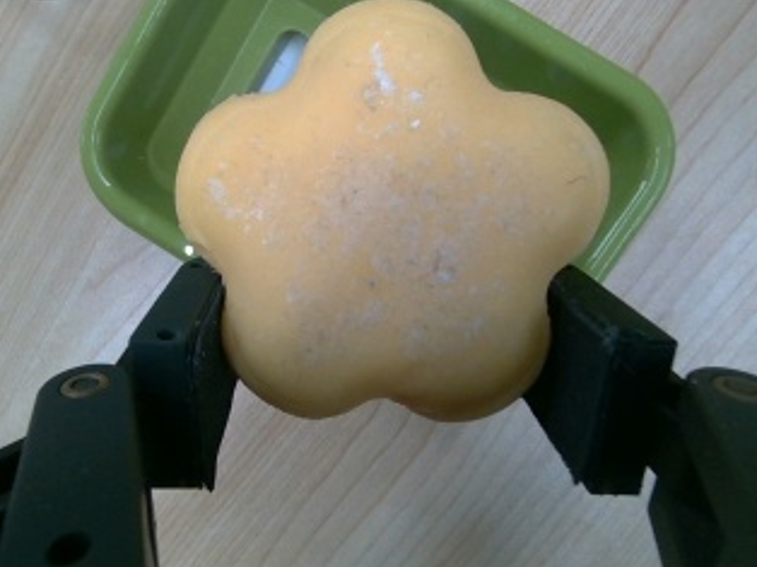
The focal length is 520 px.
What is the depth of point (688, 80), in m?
0.148
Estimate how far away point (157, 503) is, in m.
0.175
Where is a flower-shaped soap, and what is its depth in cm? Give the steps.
Pixel: (394, 186)
Edge pixels: (223, 104), (545, 354)
Size in the image = √((545 − 223)² + (354 − 104)²) = 408 px
Actual size ≈ 6.5 cm
Depth = focal length × actual size ÷ size in the image = 520 × 6.5 ÷ 408 = 8.3 cm
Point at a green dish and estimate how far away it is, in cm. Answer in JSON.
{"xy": [194, 59], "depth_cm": 14.7}
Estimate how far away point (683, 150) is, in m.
0.150
